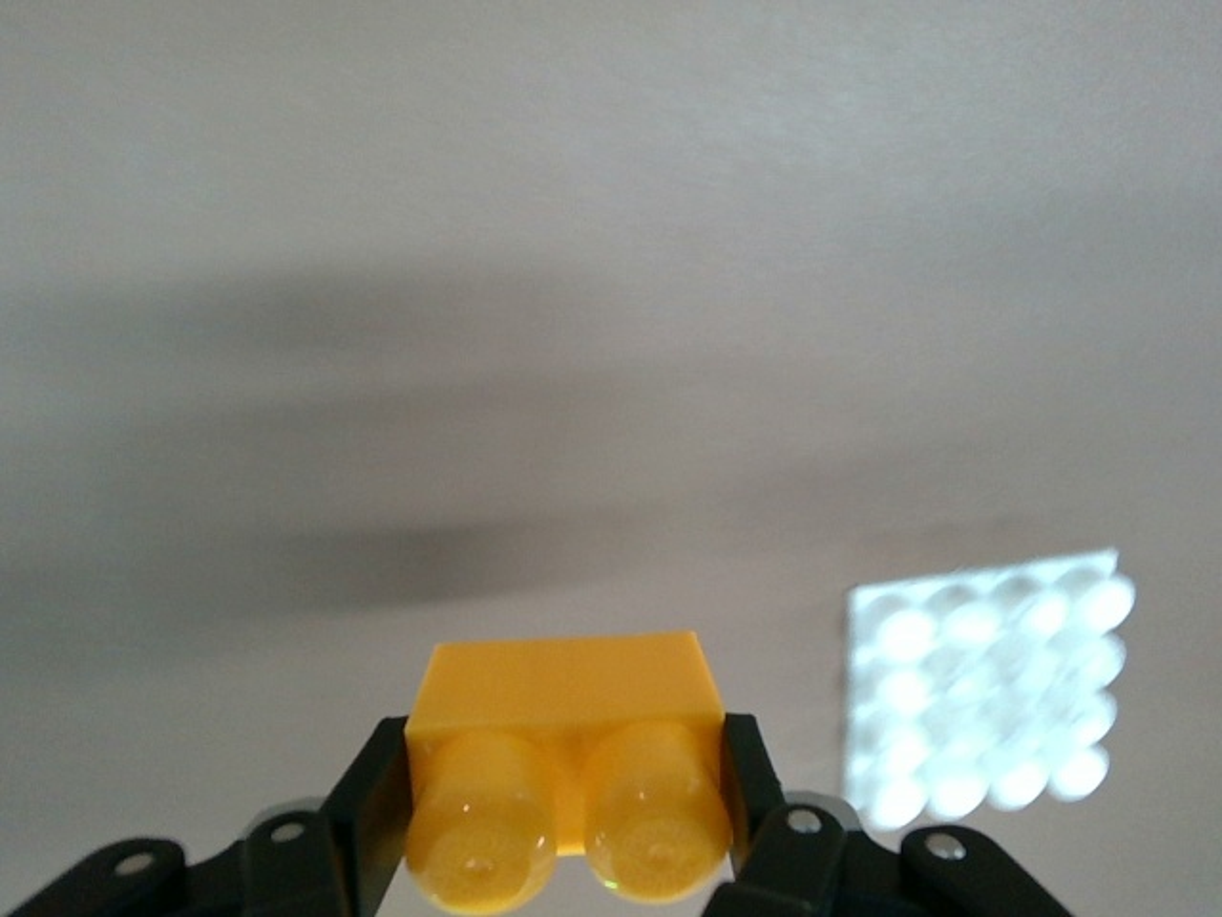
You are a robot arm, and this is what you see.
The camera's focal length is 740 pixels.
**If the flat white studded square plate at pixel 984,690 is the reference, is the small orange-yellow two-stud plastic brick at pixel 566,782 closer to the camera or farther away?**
closer

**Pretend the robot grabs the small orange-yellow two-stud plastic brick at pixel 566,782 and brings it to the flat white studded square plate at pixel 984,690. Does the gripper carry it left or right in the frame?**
right

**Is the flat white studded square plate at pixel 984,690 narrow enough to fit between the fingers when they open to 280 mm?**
yep

